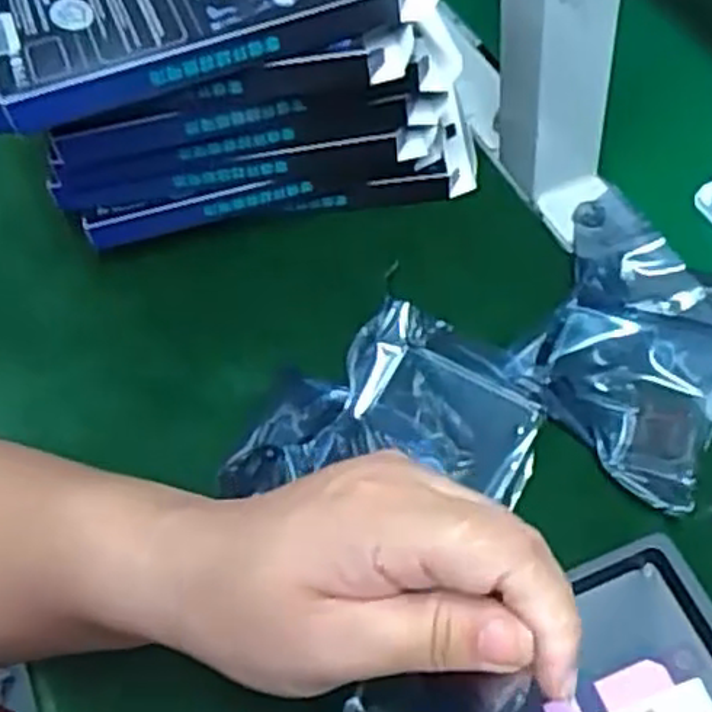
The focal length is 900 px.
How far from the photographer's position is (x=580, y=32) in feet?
1.361

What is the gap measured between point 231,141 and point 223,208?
0.041 m

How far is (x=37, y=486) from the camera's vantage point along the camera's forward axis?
1.008 feet

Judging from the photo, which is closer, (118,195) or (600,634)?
(600,634)

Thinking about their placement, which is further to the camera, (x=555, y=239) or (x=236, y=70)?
(x=555, y=239)

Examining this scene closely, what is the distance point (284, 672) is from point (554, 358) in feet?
0.717

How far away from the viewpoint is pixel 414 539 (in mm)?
213

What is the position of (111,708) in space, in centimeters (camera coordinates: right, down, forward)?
(-9.0, 13.2, 34.0)

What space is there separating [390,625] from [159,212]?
296 millimetres

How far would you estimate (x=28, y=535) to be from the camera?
29.0cm

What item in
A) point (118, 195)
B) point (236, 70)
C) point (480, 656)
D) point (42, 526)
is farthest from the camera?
point (118, 195)

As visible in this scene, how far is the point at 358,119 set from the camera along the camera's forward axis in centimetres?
44.0

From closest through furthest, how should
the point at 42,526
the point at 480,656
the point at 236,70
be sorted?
1. the point at 480,656
2. the point at 42,526
3. the point at 236,70

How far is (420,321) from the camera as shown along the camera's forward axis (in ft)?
1.325

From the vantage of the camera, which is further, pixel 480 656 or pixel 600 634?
pixel 600 634

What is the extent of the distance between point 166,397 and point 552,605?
263 millimetres

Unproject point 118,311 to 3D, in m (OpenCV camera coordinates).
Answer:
(-0.115, -0.020, 0.466)

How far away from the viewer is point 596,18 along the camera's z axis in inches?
16.40

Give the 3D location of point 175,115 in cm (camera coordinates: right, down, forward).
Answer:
(-7.7, -10.4, 41.5)

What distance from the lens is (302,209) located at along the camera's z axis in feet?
1.602

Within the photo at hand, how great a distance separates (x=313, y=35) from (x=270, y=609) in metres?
0.262

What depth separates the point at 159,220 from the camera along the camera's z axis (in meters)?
0.464
